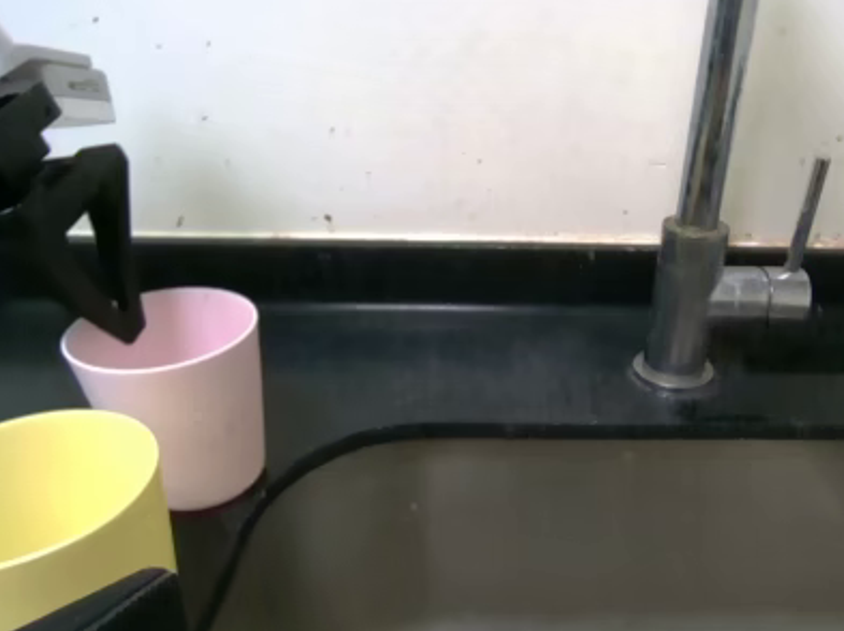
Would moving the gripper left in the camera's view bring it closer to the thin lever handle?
no
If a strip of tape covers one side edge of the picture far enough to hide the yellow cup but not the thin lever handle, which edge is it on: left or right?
left
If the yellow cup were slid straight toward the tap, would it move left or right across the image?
right
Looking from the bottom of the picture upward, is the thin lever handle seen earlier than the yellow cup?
no
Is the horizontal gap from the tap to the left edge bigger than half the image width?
yes
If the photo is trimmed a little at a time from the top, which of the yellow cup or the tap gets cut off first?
the tap
